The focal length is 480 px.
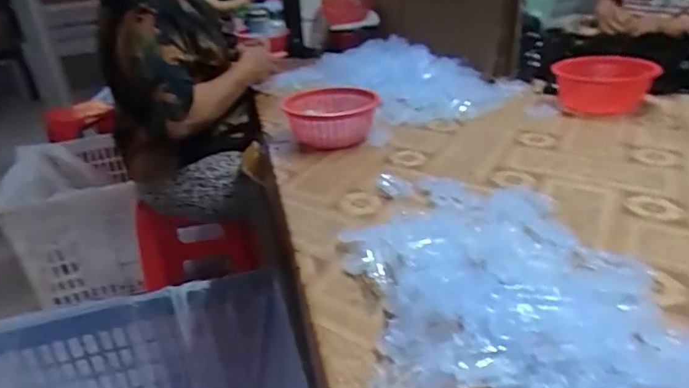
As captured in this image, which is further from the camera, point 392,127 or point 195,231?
point 195,231

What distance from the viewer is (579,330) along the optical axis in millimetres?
397

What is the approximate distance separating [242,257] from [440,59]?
0.98 m

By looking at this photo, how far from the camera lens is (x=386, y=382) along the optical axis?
0.41 meters

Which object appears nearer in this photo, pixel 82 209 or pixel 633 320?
pixel 633 320

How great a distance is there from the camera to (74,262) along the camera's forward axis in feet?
5.68

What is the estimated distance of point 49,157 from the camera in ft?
6.25

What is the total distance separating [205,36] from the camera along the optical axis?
129.0cm

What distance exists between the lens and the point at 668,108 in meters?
0.90

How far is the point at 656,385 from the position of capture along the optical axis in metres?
0.36

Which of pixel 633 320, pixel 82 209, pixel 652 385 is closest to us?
pixel 652 385

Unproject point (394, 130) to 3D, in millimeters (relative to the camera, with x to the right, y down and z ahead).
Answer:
(98, -127, 959)

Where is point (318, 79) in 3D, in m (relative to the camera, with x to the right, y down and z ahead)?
(-0.076, -0.339, 1.412)

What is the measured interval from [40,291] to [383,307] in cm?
156.2

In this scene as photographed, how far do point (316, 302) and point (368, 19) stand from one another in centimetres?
109.6

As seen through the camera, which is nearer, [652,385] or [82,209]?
[652,385]

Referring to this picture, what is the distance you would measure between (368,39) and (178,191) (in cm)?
72.0

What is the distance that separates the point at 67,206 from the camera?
62.90 inches

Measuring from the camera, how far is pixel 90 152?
1994 mm

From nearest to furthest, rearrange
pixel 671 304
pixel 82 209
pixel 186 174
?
pixel 671 304 → pixel 186 174 → pixel 82 209

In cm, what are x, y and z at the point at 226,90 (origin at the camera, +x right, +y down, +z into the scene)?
(-27.4, -24.1, 110.8)

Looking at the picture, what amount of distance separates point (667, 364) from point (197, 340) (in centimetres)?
95.2

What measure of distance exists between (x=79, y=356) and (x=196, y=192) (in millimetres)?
445
